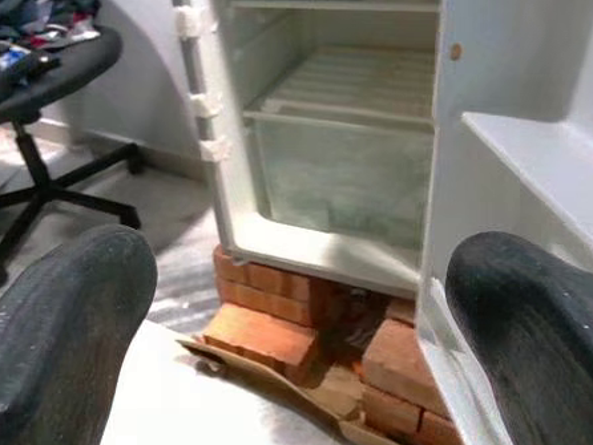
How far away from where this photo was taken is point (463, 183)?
0.55 metres

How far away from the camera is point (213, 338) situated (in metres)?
1.00

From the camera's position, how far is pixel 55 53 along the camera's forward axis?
112.7 cm

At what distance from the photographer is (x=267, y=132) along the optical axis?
0.88 metres

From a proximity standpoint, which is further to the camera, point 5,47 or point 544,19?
point 5,47

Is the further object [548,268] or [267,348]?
[267,348]

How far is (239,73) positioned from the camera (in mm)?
845

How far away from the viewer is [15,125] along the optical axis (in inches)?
50.56

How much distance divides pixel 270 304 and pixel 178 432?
273mm

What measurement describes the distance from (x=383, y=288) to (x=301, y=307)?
18.2 cm

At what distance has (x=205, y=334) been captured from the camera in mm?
1010

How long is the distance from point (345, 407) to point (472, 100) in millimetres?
593

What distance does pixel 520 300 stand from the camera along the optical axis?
3.20 inches

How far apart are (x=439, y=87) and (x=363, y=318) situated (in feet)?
2.05

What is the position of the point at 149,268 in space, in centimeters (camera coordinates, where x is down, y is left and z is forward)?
(0.9, 2.8, 10.2)

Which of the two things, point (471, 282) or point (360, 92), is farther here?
point (360, 92)

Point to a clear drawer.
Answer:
[345,177]

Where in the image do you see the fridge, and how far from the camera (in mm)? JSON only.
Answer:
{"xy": [345, 79], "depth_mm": 889}

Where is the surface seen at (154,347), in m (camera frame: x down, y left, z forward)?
(0.250, 0.283, 1.068)
